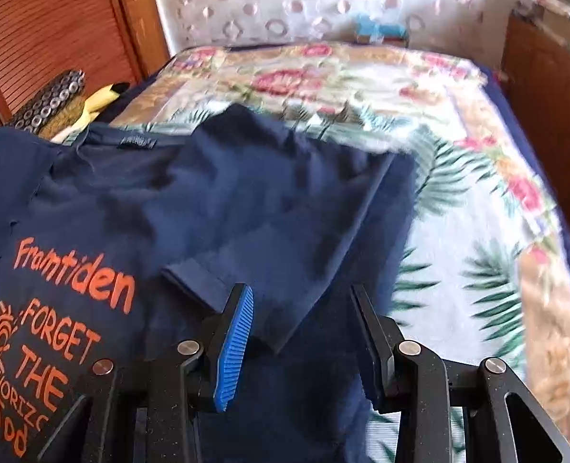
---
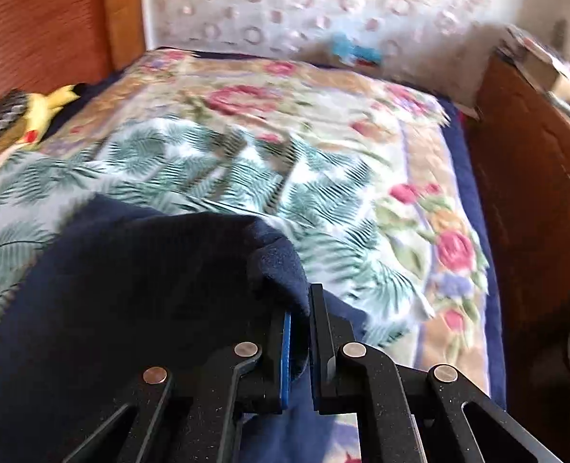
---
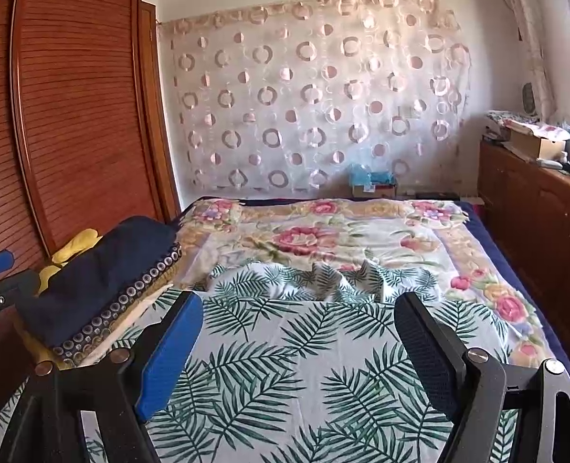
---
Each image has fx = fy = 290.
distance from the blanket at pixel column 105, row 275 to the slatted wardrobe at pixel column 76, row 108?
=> around 816mm
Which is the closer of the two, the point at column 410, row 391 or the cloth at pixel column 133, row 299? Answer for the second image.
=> the point at column 410, row 391
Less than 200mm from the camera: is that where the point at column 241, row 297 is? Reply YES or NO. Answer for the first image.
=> YES
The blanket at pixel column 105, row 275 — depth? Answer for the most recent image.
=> around 387mm
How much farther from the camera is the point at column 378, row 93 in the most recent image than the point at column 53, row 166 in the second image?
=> 1465mm
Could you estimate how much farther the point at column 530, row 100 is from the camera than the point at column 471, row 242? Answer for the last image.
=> around 367mm
